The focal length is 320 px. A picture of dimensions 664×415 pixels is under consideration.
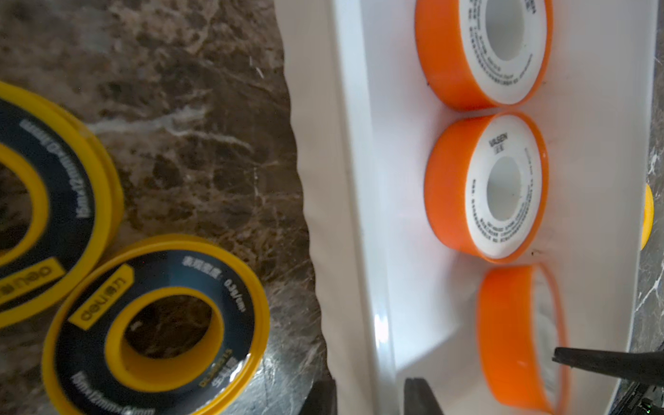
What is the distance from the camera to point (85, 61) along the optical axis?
0.324 ft

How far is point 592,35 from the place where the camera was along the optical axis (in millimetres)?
142

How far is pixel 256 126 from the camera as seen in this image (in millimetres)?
121

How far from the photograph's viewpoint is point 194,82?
0.11 m

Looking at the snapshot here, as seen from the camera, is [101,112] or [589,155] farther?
[589,155]

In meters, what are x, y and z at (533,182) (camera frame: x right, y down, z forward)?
(0.111, -0.013, 0.164)

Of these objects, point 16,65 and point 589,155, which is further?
point 589,155

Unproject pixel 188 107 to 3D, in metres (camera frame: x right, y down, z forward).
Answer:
(-0.046, -0.030, 0.111)

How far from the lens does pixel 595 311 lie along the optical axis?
6.45 inches

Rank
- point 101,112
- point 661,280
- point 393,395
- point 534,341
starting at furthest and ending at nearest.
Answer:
point 661,280 → point 534,341 → point 101,112 → point 393,395

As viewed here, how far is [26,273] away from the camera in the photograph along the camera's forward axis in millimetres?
85

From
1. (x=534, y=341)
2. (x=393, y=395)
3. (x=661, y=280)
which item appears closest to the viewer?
(x=393, y=395)

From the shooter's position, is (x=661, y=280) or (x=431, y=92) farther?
(x=661, y=280)

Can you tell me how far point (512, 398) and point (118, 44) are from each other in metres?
0.21

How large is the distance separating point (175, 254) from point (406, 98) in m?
0.11

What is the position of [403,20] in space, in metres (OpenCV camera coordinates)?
(0.032, -0.078, 0.140)

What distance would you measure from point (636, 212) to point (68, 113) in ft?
0.74

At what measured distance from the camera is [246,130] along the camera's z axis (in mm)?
120

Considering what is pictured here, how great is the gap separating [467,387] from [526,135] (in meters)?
0.14

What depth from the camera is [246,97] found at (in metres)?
0.12

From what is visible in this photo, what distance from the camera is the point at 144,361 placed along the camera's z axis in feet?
0.35

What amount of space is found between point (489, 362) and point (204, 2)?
0.601 ft

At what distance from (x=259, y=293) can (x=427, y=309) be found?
0.327 feet
